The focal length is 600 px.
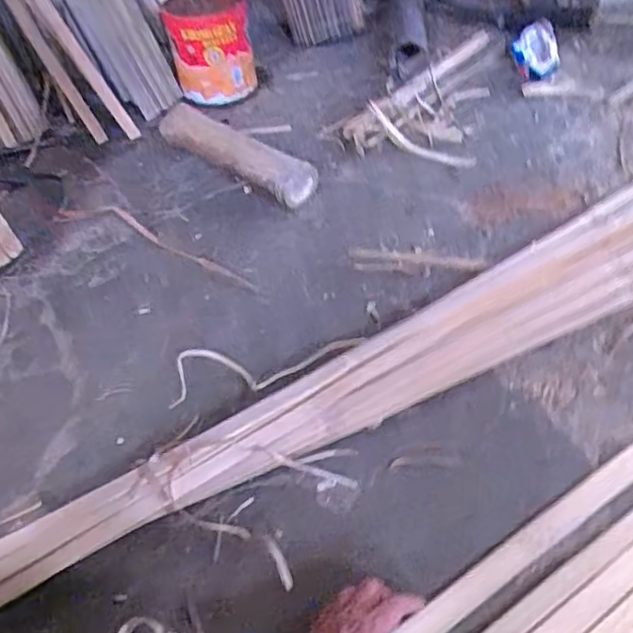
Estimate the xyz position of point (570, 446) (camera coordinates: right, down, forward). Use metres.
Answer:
(0.276, 0.141, 0.634)

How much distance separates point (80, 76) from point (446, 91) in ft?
2.365

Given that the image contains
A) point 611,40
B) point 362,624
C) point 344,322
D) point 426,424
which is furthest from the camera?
point 611,40

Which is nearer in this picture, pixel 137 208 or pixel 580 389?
pixel 580 389

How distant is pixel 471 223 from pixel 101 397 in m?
0.556

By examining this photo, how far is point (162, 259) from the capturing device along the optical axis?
2.900 feet

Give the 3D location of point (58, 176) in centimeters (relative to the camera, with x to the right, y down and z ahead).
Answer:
(-43.3, -23.3, 106.3)

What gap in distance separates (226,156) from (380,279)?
37.3 centimetres

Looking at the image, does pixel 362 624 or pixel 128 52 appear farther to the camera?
pixel 128 52

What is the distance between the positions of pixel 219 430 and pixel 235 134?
0.586 m

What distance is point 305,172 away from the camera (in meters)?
0.956

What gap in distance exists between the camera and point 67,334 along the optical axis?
819 mm

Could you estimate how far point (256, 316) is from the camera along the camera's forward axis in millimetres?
780

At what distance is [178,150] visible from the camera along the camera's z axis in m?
1.053

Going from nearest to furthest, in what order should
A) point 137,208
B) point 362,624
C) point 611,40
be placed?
point 362,624 → point 137,208 → point 611,40

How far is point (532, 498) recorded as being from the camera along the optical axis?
58.7 centimetres

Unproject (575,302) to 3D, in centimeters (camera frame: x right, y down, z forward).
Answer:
(32.6, -1.6, 75.0)

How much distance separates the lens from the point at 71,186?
104.3 cm

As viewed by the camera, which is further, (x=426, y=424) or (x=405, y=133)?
(x=405, y=133)

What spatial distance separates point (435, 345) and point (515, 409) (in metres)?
0.117

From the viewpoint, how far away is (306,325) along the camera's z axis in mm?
763

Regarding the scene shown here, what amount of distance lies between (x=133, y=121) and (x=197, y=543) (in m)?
0.945

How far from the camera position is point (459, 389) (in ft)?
2.208
